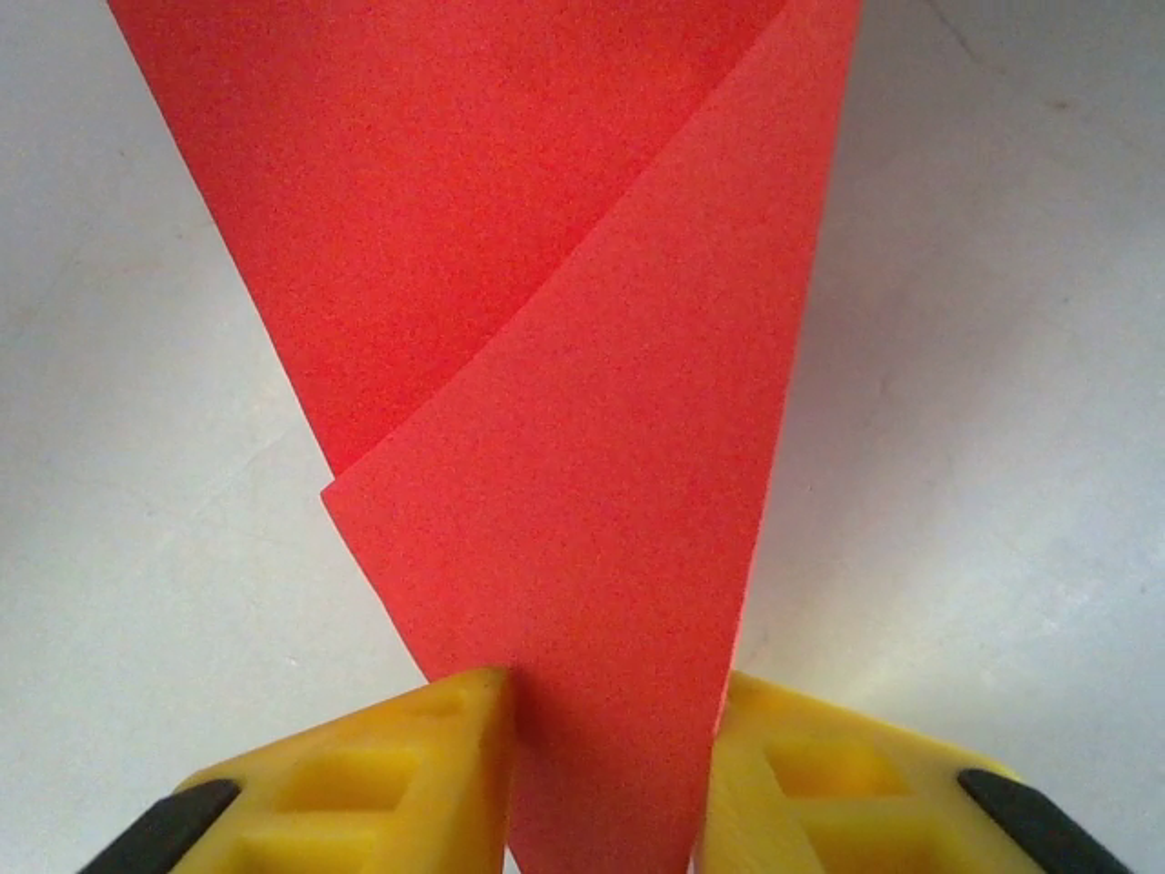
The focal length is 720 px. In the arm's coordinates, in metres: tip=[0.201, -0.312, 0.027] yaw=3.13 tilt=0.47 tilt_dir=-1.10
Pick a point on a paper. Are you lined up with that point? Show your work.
Paper: at (547, 328)
Spot straight below the gripper: (595, 702)
Error right in the image: about -0.007 m
Error up in the image: about 0.049 m
Image right, in the arm's axes = (cos(yaw), sin(yaw)) = (cos(3.13), sin(3.13)) = (-1.000, 0.012)
Image up, in the arm's axes = (-sin(yaw), cos(yaw)) = (-0.012, -1.000)
Move = error right * image right + error up * image up = -0.007 * (-1.000, 0.012) + 0.049 * (-0.012, -1.000) = (0.006, -0.049) m
Goal = tip + move = (0.201, -0.312) + (0.006, -0.049) = (0.207, -0.361) m
Distance to move = sqrt(0.006^2 + (-0.049)^2) = 0.049 m
Lined up (within 0.02 m)? 0.049 >= 0.02, so no
